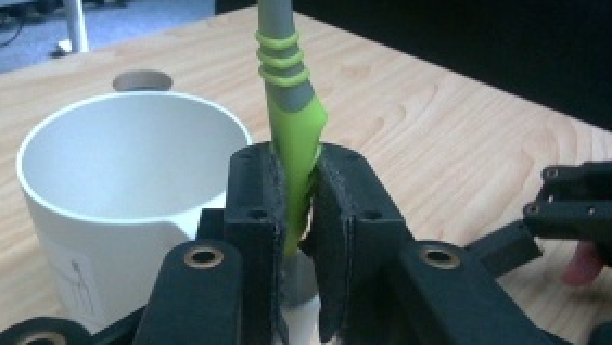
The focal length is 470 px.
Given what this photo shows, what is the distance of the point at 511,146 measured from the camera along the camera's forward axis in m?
0.38

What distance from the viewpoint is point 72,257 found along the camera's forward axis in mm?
132

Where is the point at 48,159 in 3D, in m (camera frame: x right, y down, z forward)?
(-0.090, -0.005, 0.156)

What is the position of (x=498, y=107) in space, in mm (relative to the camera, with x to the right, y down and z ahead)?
(165, -57, 433)

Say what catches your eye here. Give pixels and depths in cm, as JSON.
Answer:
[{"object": "white round plastic cup", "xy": [116, 202], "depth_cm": 19.3}]

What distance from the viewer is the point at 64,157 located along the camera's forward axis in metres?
0.16

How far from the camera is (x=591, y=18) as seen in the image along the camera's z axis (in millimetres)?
1086

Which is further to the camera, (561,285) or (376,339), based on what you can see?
(561,285)

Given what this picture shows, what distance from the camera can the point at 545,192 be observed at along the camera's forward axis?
0.25 meters

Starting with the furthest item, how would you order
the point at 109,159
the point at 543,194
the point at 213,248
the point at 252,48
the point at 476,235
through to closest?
the point at 252,48
the point at 476,235
the point at 543,194
the point at 109,159
the point at 213,248

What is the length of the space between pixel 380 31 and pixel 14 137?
1232 millimetres

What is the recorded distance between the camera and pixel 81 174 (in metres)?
0.17

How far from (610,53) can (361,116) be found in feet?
3.11

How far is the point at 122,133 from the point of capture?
18.0 cm

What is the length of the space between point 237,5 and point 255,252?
4.658ft

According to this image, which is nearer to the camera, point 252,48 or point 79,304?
point 79,304

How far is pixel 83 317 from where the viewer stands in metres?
0.15

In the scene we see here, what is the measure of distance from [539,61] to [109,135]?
47.33 inches
